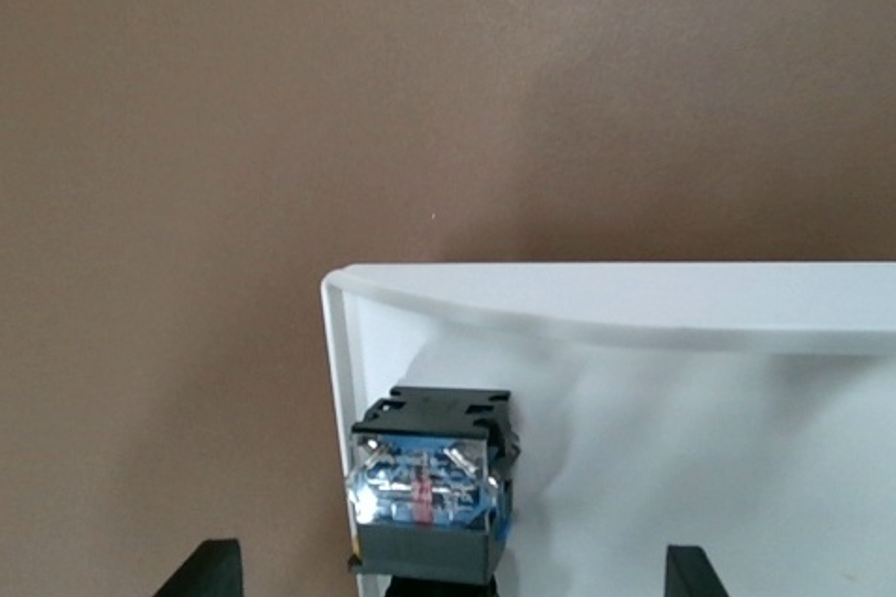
Operator: Splitting the image down the middle and listing items per half, on which half's list, right or left, does the drawer at x=842, y=408 not appear?
Robot: Left.
Operator: To remove the part of the drawer at x=842, y=408 from the shot by discarding one half, right or left, which half goes?
Robot: Right.
